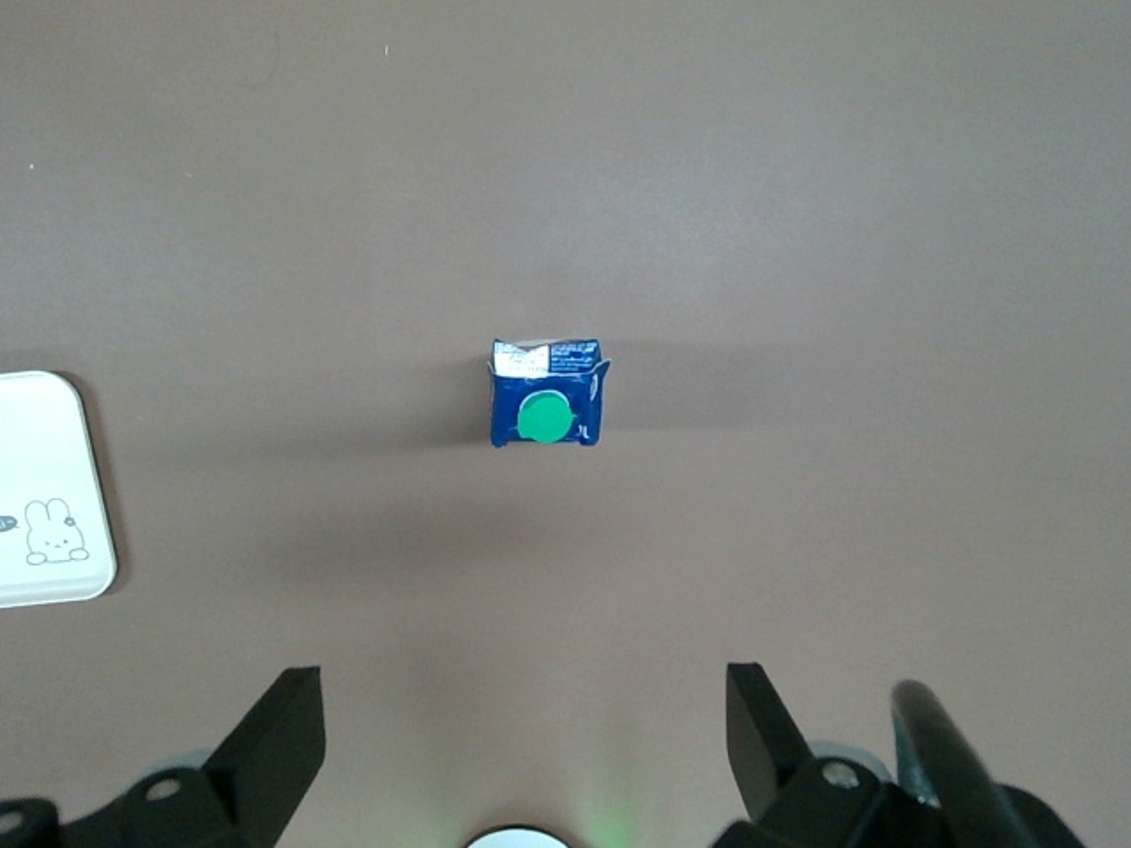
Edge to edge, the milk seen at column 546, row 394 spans 69 mm.
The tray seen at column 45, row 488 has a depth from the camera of 635 mm.
